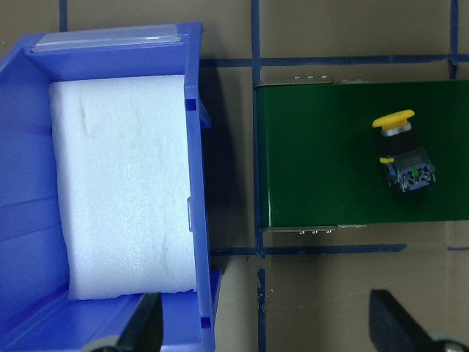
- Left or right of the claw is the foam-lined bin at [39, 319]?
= left
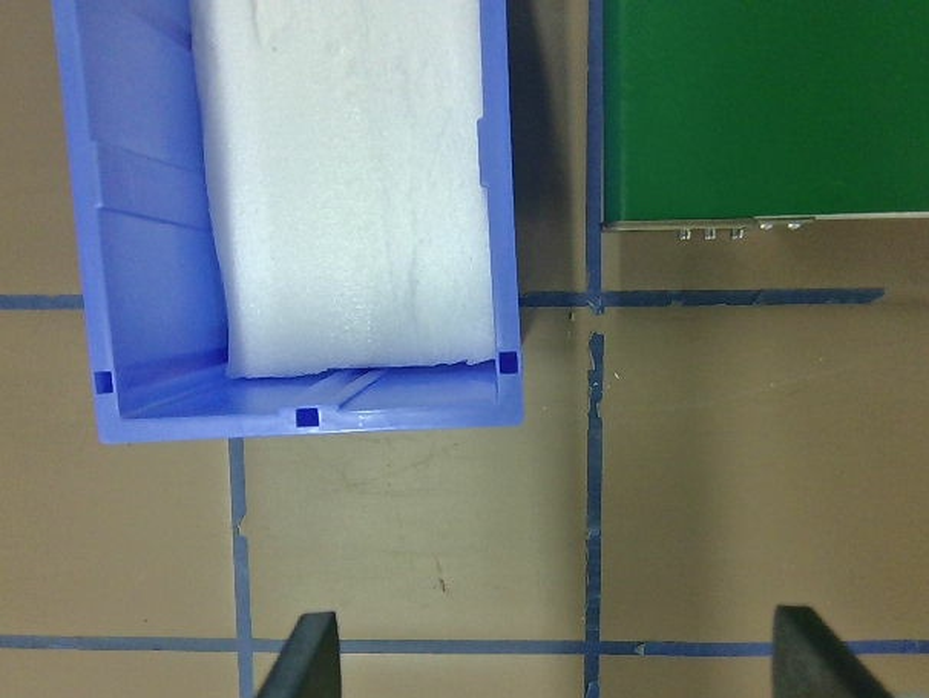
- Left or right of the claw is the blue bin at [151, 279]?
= left
